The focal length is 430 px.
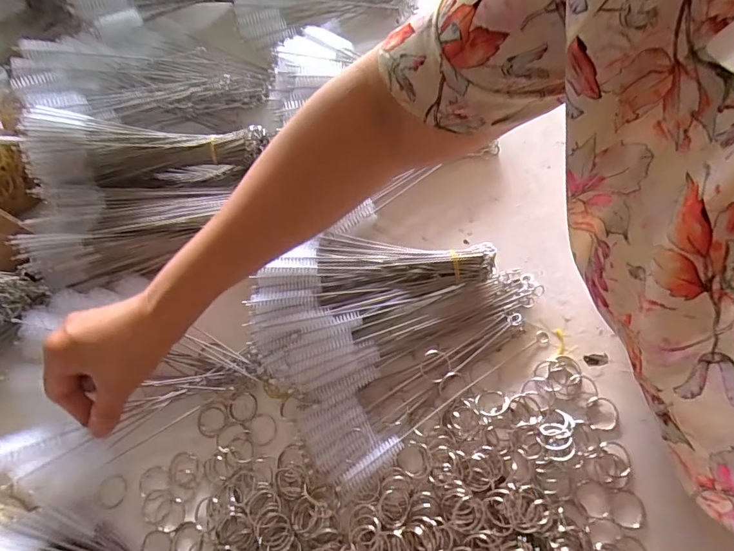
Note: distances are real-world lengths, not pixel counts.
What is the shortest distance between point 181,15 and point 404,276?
453 mm

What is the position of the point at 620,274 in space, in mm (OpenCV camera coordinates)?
(151, -1, 258)

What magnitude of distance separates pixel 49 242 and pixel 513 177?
428 mm

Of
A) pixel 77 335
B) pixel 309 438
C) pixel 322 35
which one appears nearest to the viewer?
pixel 77 335

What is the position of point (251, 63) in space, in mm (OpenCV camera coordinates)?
(-136, -251, 511)

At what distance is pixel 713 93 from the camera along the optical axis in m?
0.19

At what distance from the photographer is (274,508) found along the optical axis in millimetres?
324

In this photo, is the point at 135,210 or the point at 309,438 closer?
the point at 309,438

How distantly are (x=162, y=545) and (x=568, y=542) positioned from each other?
0.974 ft

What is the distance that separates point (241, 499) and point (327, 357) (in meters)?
0.13

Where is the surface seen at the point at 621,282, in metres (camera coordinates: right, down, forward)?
(0.152, 0.004, 0.259)

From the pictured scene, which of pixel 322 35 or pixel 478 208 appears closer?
pixel 478 208

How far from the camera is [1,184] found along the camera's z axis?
43.7 centimetres

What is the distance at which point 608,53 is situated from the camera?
7.60 inches

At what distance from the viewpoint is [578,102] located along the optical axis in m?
0.22

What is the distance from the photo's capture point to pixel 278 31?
1.656 ft

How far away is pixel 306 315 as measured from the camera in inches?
13.55

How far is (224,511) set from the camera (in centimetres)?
33.3

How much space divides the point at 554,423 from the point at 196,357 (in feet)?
0.98

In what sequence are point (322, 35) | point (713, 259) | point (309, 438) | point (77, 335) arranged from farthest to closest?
point (322, 35) > point (309, 438) > point (77, 335) > point (713, 259)

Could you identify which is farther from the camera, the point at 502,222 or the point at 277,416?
the point at 502,222

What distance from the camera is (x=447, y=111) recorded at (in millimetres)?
268

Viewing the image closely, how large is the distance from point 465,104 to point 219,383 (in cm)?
29.0
